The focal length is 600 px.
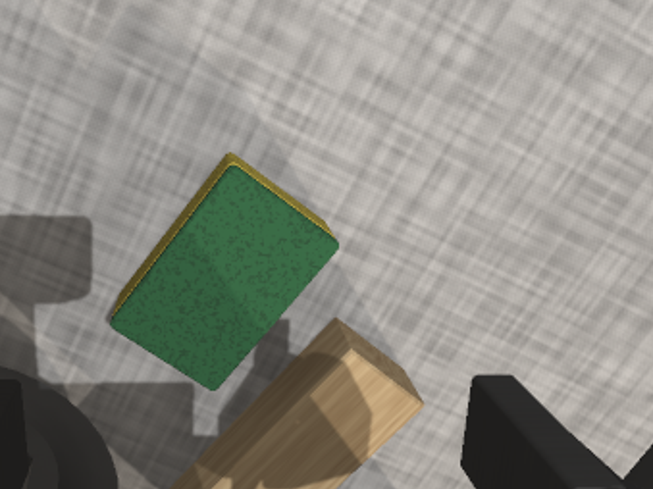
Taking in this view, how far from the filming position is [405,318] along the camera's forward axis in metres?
0.306

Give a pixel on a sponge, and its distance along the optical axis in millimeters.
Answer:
(222, 274), 245 millimeters

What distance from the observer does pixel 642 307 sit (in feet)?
1.078

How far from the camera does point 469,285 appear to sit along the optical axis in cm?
30.6

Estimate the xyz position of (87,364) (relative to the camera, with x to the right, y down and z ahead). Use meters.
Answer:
(-0.118, 0.060, 0.281)

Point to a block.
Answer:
(287, 451)

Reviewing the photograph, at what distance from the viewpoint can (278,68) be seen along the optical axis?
0.825 ft

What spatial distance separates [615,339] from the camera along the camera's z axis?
1.092 ft

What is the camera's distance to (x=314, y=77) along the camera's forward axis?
0.256 metres

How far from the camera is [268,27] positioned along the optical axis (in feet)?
0.804

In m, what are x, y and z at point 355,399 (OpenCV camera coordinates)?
(0.011, 0.069, 0.277)

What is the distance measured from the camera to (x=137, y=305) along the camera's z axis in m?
0.242
